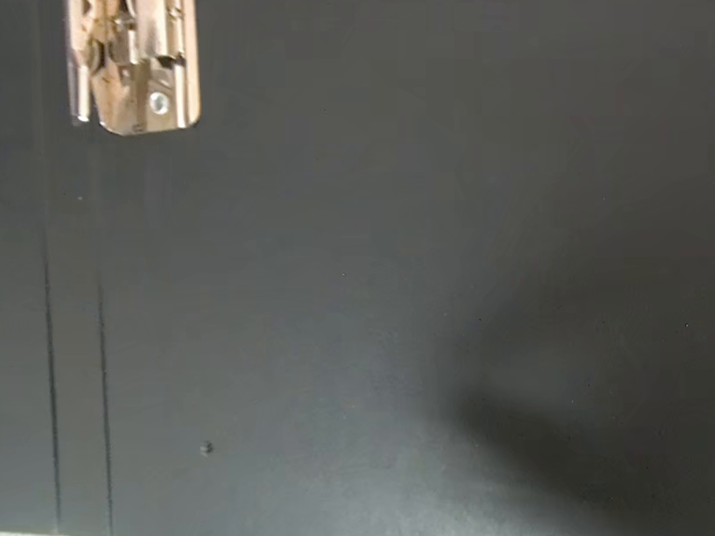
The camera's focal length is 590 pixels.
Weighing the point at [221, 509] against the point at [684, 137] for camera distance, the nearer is the point at [684, 137].
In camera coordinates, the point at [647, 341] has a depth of 4.3 in.
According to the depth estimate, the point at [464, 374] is 5.0 in from the camera.
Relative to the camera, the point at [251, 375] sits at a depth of 6.0 in.
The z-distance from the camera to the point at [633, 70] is 4.3 in.
